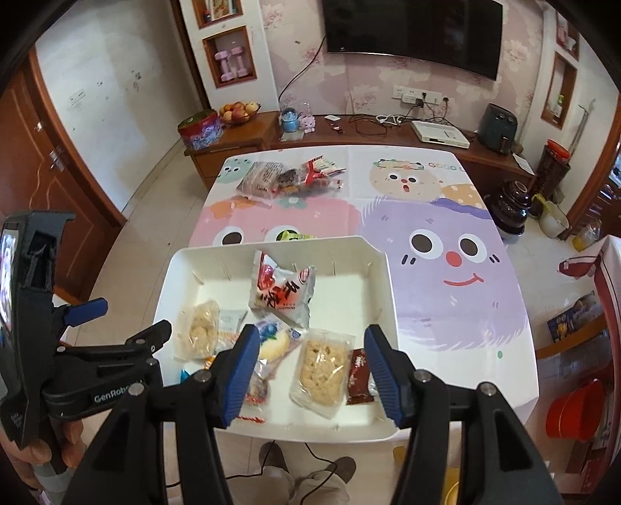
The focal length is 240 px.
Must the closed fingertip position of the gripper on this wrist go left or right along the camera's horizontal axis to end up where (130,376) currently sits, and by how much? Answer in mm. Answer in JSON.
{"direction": "left", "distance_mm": 103}

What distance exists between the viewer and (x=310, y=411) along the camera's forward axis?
27.0cm

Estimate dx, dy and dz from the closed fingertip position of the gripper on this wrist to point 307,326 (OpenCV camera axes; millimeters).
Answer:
(-6, 46, 196)

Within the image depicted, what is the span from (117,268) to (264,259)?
1716 mm

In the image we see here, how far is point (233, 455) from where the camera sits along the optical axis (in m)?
0.726

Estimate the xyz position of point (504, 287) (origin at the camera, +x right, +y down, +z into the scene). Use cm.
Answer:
(34.7, 3.5, 32.1)

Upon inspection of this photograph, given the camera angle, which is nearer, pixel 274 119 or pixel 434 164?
pixel 434 164

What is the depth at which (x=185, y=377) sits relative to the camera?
0.289 m

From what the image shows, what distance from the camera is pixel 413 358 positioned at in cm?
29.2

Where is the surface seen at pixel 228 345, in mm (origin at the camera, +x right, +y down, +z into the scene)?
(-117, 111, 310)

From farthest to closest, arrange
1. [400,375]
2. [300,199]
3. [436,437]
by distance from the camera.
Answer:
[300,199]
[400,375]
[436,437]

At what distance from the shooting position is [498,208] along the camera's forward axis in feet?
3.469

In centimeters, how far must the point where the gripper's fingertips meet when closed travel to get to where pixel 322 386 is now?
17.1

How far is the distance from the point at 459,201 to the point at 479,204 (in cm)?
5.6

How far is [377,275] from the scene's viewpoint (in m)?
0.321

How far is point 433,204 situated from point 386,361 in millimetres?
449

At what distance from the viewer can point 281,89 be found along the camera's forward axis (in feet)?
3.945

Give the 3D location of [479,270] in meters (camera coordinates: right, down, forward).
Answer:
(0.298, 0.005, 0.346)

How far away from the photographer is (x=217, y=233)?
456 mm

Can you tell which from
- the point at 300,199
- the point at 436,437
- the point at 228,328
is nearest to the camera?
the point at 436,437

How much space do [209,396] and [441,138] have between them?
4.795 feet

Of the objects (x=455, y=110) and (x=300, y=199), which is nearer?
(x=300, y=199)

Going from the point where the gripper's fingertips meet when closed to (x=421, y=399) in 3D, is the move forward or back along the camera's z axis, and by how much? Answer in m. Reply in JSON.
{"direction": "back", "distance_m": 0.065}

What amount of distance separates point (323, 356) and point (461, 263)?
0.935ft

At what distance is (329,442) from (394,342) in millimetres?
125

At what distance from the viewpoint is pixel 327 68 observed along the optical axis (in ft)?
3.475
